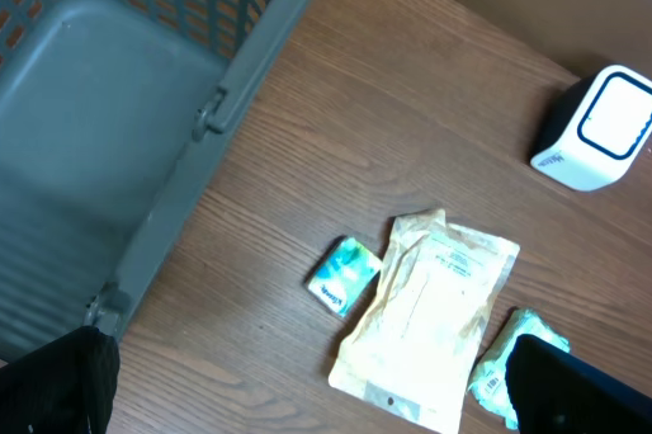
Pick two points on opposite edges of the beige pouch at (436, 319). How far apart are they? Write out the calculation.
Physical size: about 12.5 cm
Opposite edges: (376, 295), (481, 337)
Apparent size = sqrt((481 - 376)^2 + (337 - 295)^2) = 113 px
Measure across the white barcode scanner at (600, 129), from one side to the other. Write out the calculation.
Physical size: about 10.5 cm
Opposite edges: (557, 102), (637, 152)
Apparent size = sqrt((637 - 557)^2 + (152 - 102)^2) = 94 px
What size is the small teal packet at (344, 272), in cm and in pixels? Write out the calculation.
Physical size: about 7.3 cm
Opposite edges: (323, 302), (364, 247)
Apparent size = sqrt((364 - 323)^2 + (302 - 247)^2) = 69 px
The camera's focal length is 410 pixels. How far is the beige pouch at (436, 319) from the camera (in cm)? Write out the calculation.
Distance = focal length * physical size / apparent size = 410 * 12.5 / 113 = 45.4 cm
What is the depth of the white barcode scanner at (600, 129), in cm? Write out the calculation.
Distance = focal length * physical size / apparent size = 410 * 10.5 / 94 = 45.8 cm
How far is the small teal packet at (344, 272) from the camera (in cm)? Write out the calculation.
Distance = focal length * physical size / apparent size = 410 * 7.3 / 69 = 43.4 cm
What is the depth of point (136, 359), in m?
0.43
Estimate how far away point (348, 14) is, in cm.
51.2
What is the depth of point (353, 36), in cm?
50.9
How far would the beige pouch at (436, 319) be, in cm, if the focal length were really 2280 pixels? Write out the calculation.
Distance = focal length * physical size / apparent size = 2280 * 12.5 / 113 = 252.2 cm
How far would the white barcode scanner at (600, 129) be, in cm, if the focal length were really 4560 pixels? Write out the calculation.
Distance = focal length * physical size / apparent size = 4560 * 10.5 / 94 = 509.4 cm
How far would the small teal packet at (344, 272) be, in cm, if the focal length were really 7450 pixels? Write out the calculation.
Distance = focal length * physical size / apparent size = 7450 * 7.3 / 69 = 788.2 cm
